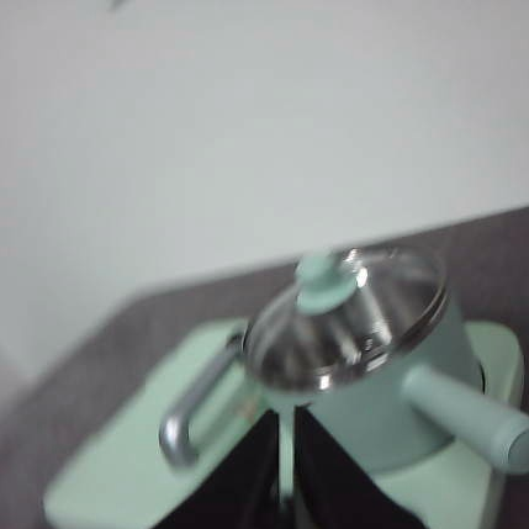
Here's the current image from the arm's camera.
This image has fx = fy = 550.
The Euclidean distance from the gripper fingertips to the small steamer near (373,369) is 21.6 cm.
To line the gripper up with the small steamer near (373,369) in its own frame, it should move 5.3 cm right and 9.0 cm down.
